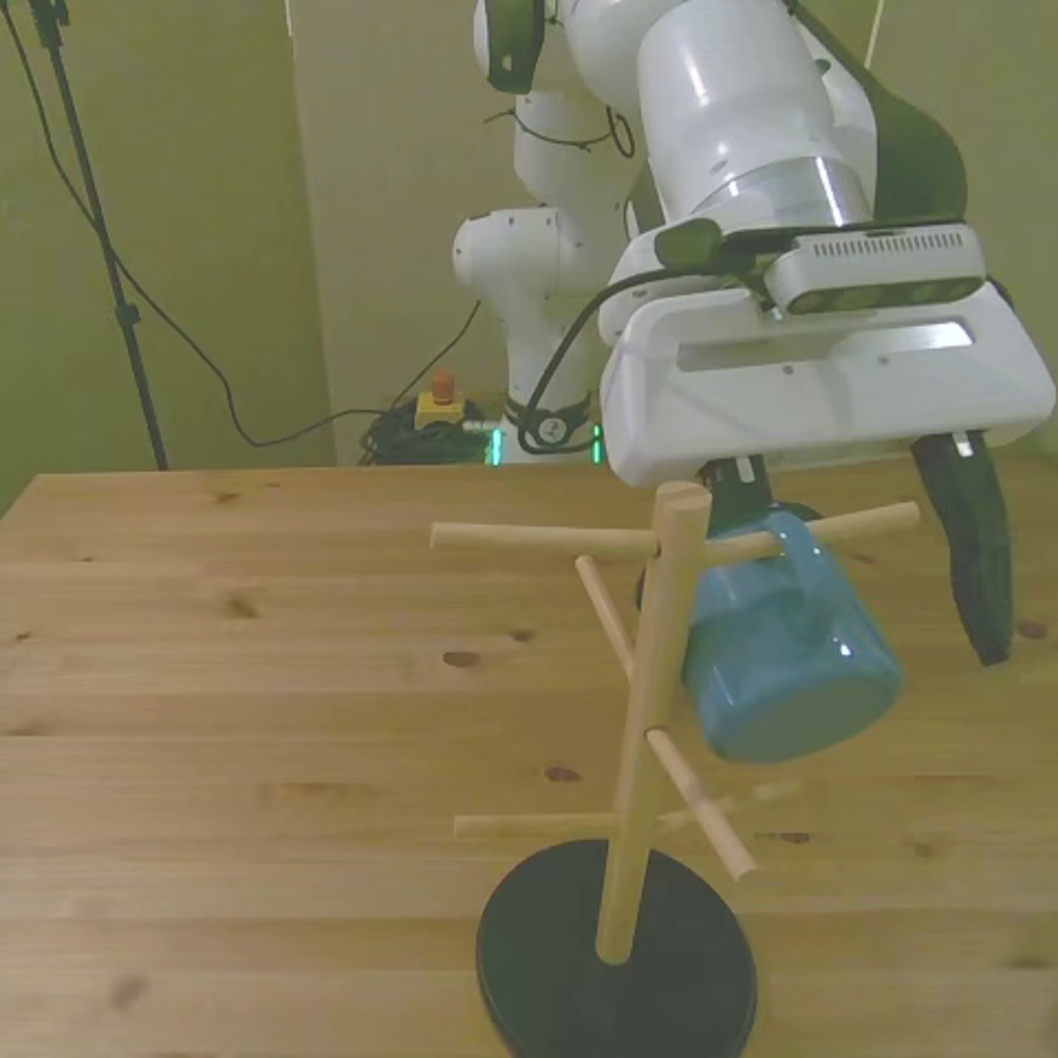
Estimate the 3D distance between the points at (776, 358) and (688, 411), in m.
0.050
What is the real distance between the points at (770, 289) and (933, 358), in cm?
7.7
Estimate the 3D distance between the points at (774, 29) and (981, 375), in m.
0.191
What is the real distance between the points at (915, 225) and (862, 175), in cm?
4.0
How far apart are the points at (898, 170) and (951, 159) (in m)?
0.031
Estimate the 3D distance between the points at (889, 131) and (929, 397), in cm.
19.0
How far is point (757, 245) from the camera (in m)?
0.378
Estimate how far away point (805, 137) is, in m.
0.395
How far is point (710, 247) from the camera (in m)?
0.381
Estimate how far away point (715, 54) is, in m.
0.415
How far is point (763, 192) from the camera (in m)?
0.386
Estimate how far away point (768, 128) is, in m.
0.399
